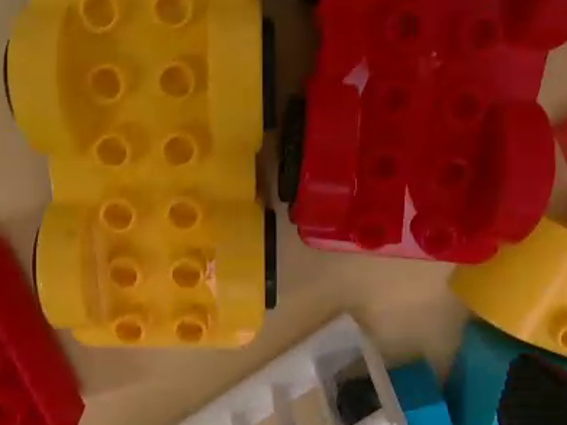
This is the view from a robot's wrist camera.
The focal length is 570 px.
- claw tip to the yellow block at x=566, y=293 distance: 0.102 meters
